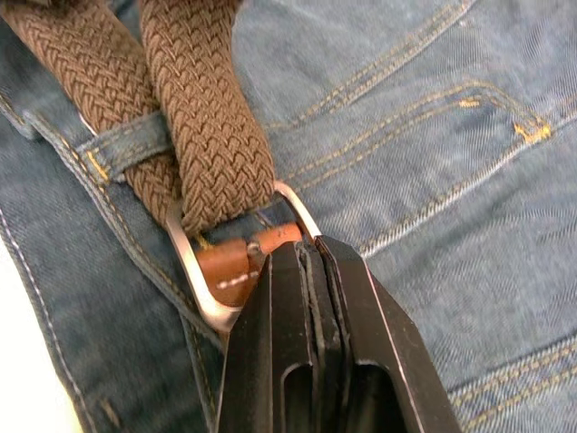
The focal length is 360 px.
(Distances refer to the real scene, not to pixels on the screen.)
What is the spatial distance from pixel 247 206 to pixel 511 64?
15.9 cm

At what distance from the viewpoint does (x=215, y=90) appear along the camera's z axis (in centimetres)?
10.3

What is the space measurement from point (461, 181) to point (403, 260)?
0.045m

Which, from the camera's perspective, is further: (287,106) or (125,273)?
(287,106)

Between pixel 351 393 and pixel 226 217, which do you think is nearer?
pixel 351 393

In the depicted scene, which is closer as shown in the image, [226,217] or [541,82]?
[226,217]

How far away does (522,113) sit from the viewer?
16.1 cm

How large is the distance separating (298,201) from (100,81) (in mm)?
71

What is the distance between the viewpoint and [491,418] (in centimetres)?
10.5

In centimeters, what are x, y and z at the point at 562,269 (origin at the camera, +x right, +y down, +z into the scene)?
(10.2, 2.0, 13.3)

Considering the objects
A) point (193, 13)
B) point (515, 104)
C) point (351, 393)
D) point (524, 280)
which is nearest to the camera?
point (351, 393)

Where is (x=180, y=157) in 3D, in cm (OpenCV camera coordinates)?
(-3.0, -1.6, 9.8)

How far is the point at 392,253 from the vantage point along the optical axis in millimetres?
123

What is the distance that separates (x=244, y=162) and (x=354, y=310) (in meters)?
0.057

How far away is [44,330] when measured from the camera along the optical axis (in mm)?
97

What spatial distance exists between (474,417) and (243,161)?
0.101 metres

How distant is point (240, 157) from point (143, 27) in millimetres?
45

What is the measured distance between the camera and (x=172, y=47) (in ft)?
0.325

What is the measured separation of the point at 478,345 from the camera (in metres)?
0.115

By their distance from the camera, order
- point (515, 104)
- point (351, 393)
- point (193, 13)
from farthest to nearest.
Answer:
point (515, 104) → point (193, 13) → point (351, 393)

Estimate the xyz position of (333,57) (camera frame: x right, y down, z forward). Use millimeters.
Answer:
(21, -75, 168)

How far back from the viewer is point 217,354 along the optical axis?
9.9 centimetres

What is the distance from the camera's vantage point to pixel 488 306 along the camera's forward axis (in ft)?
0.399
